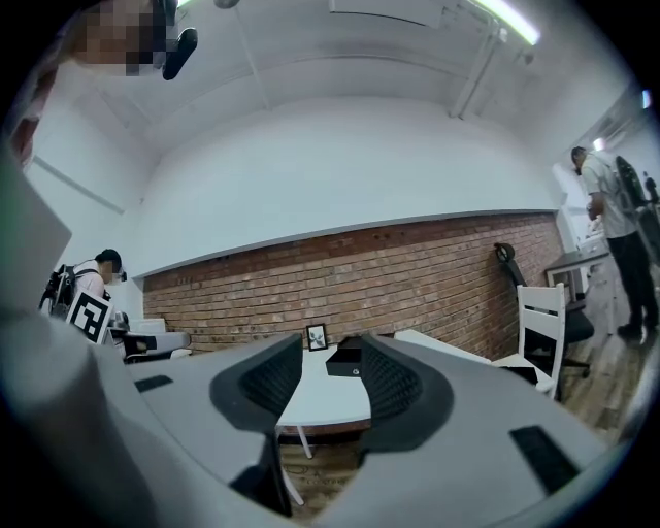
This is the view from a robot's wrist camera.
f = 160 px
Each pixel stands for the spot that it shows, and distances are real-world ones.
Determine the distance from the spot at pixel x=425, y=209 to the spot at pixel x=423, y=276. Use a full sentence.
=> In the real scene, the spot at pixel x=425, y=209 and the spot at pixel x=423, y=276 are separated by 43.9 cm, point to point.
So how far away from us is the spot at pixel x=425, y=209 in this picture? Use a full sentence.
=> The spot at pixel x=425, y=209 is at a depth of 89.7 cm.
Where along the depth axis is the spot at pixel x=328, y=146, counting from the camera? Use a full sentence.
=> Along the camera's viewing axis, the spot at pixel x=328, y=146 is 105.1 cm out.
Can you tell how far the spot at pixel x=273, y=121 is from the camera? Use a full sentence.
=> The spot at pixel x=273, y=121 sits 118.8 cm from the camera.
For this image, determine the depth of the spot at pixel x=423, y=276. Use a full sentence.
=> The z-distance from the camera to the spot at pixel x=423, y=276 is 93.5 cm.
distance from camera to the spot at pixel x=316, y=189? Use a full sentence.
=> The spot at pixel x=316, y=189 appears at a camera distance of 95.5 cm.
